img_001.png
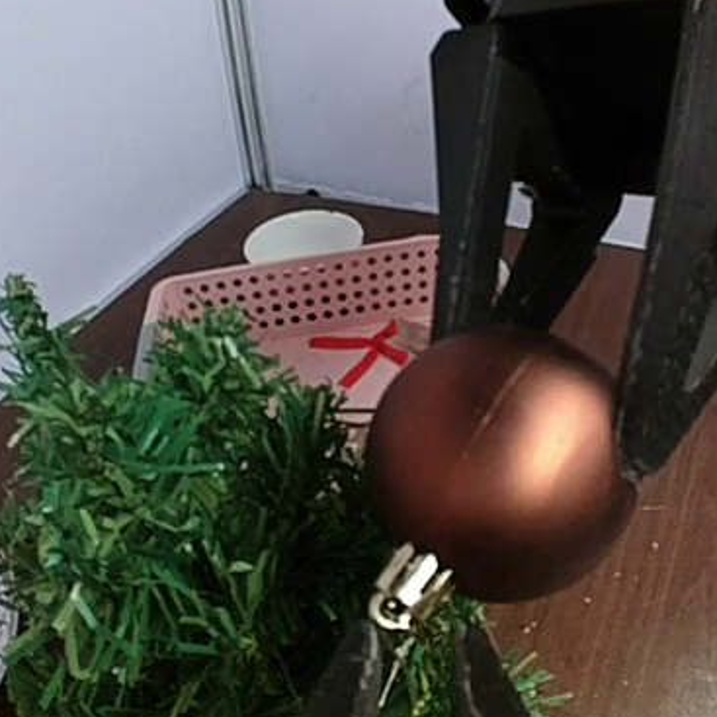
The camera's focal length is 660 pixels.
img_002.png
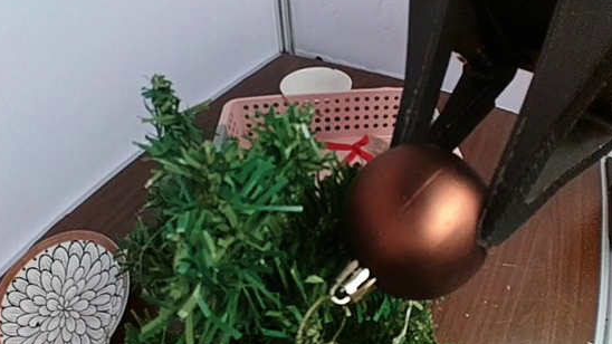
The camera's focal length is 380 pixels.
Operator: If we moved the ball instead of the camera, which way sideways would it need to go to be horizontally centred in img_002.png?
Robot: Left
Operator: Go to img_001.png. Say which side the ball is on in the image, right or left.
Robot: Right
